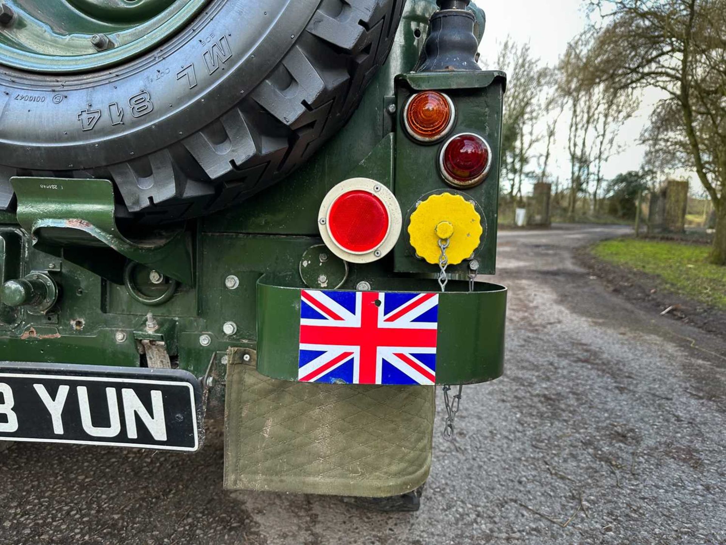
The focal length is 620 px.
Operator: What's the depth of the union jack flag plate at <367, 338> in this frame? Roughly is fine.
Robot: 80 cm
Operator: Edge to edge, how wide is the red reflector at <358, 221>? Roughly is fine.
Robot: 9 cm
Operator: What's your best estimate of how long the union jack flag plate at <367, 338> is? Roughly is fine.
Robot: 17 cm
Operator: What's the camera's distance to the red reflector at <358, 221>? Roughly is fine.
Robot: 87 cm
Operator: Is the metal chain at <443, 263>'s width bigger than 3 cm?
Robot: no
Operator: If you measured straight from the union jack flag plate at <367, 338> to the metal chain at <443, 263> with a ruler, what would you get? Roughly is fine.
Robot: 15 cm
